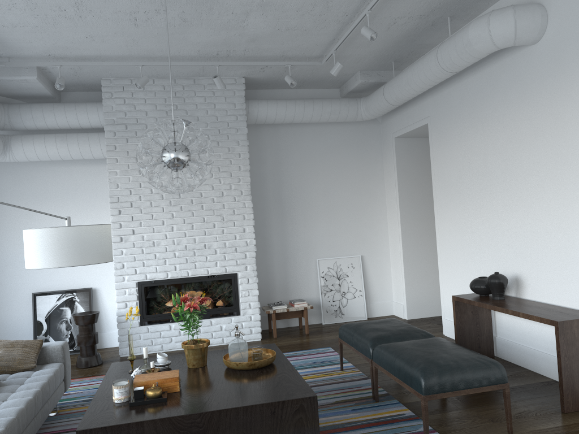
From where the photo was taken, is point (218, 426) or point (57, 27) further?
point (57, 27)

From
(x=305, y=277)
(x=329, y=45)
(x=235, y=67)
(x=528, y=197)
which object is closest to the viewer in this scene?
(x=528, y=197)

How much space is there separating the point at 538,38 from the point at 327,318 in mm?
4228

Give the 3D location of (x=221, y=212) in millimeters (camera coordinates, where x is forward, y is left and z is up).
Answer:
(6022, 818, 58)

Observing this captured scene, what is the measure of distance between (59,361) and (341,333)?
7.86ft

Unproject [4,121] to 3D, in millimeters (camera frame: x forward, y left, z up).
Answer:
(5662, 3221, 1076)

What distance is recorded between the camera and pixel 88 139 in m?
5.84

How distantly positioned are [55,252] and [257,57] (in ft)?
11.9

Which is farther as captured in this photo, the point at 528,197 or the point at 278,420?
the point at 528,197

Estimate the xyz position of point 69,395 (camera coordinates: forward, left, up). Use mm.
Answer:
(4440, 1950, -1585)

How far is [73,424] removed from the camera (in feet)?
12.3

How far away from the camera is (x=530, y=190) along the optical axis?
4.18 m

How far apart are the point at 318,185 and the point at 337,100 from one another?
1.17 m

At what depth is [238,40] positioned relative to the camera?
4.91 m

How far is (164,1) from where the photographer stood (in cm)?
369

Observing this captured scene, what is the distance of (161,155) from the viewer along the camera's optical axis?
11.9 feet

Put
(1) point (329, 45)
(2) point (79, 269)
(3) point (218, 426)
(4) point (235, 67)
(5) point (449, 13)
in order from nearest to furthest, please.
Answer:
(3) point (218, 426) → (5) point (449, 13) → (1) point (329, 45) → (4) point (235, 67) → (2) point (79, 269)

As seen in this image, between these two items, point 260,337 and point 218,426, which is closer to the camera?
point 218,426

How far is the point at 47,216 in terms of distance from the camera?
617 cm

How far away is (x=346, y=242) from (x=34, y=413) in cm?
454

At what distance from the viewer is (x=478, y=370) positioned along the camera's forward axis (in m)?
3.09

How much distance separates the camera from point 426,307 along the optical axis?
6758 millimetres

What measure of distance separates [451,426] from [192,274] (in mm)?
3519
